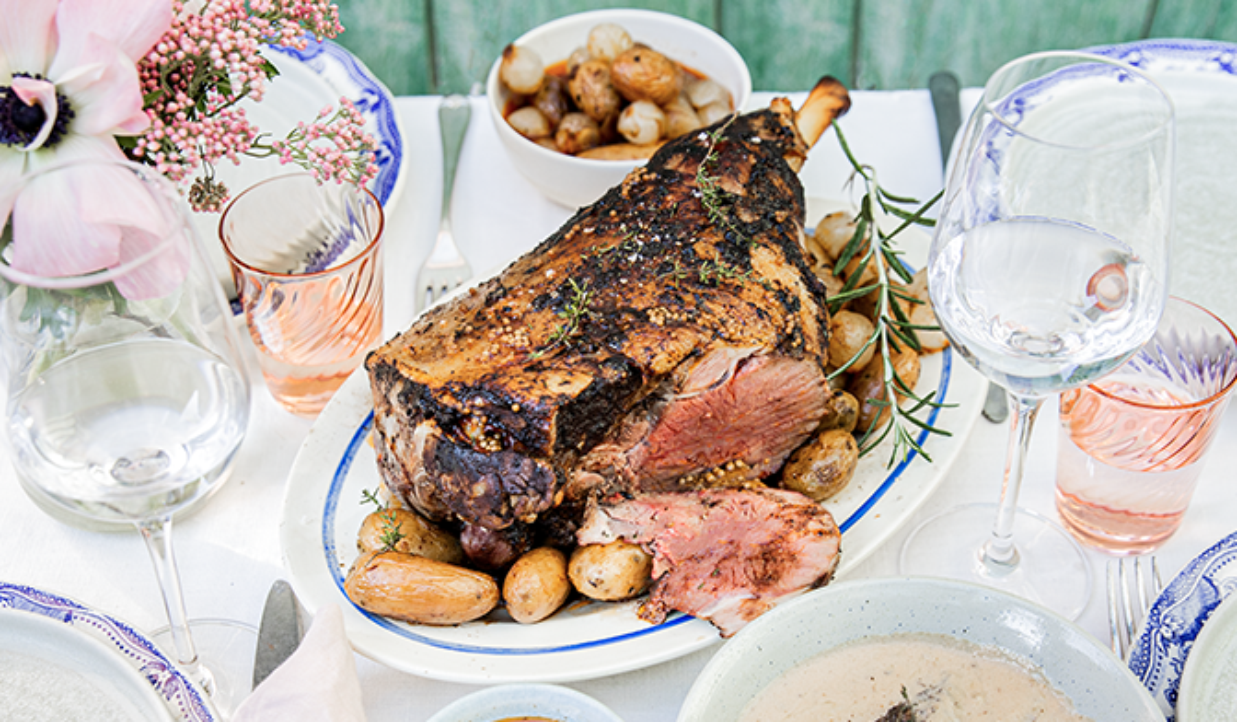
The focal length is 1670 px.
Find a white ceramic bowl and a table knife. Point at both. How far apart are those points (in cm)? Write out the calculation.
White ceramic bowl: at (573, 35), depth ~ 95.8 cm
Table knife: at (947, 133), depth ~ 93.4 cm
Difference across the image ~ 21.8 cm
Depth difference = 95.8 - 93.4 = 2.4 cm
Distance = sqrt(difference across the image**2 + depth difference**2) = sqrt(21.8**2 + 2.4**2) = 21.9 cm
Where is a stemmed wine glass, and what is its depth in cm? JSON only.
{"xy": [1044, 284], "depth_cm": 64.8}
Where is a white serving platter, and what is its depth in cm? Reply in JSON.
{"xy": [578, 625], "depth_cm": 67.9}
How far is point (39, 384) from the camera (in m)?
0.600
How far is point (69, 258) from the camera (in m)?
0.606
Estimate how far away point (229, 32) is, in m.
0.659
